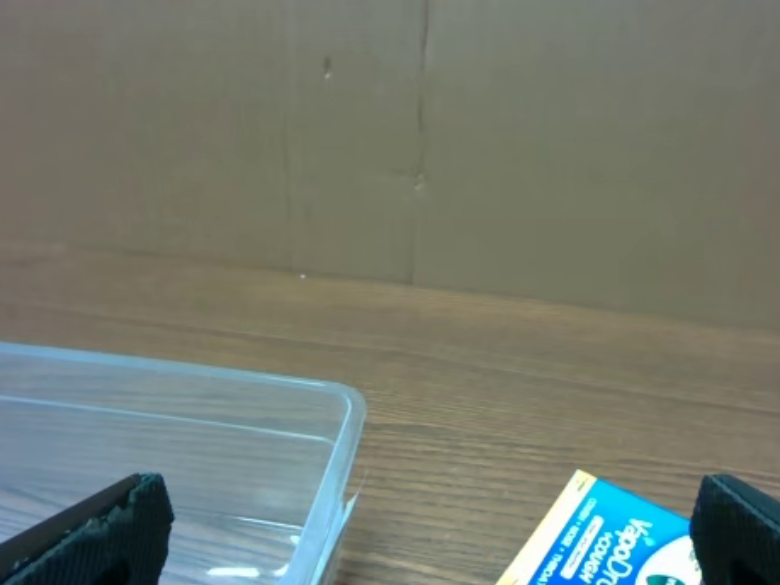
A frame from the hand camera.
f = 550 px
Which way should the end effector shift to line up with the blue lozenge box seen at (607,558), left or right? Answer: Right
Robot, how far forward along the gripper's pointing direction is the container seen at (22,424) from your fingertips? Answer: 190 mm
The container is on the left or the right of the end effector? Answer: Left
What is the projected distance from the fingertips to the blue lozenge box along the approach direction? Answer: 128 mm
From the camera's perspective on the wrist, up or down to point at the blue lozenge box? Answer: Down
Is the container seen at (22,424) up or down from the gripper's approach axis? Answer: Down
